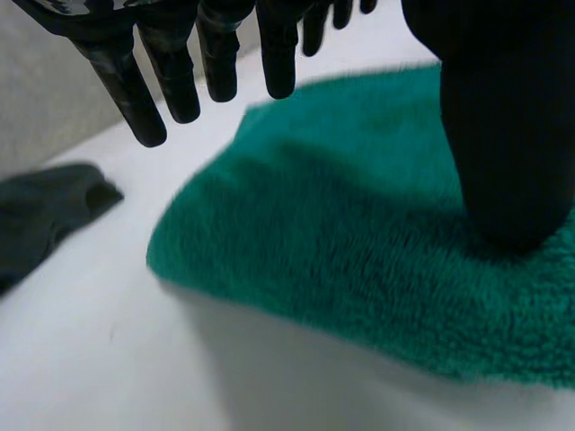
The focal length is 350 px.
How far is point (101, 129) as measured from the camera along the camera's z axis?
616 millimetres

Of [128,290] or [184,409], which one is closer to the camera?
[184,409]

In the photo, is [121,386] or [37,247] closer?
[121,386]

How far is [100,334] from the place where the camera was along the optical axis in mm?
199

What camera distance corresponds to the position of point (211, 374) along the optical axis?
0.515ft

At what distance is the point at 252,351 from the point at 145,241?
0.142 metres

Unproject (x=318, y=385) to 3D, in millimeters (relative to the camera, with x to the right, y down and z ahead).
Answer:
(12, 68, 144)

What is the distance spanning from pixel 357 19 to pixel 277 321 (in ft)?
1.971

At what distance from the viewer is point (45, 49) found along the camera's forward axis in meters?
0.536

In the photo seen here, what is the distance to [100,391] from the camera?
168 mm

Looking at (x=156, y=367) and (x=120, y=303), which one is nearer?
(x=156, y=367)

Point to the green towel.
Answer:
(341, 233)

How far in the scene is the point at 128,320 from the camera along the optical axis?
0.660ft

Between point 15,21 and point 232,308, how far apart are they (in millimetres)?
591

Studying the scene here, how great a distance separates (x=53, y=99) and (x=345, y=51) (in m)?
0.465

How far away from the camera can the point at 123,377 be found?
170 millimetres

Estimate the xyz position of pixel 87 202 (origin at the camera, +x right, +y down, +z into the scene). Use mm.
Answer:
(-179, -14, 312)

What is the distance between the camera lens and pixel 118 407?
0.518 ft
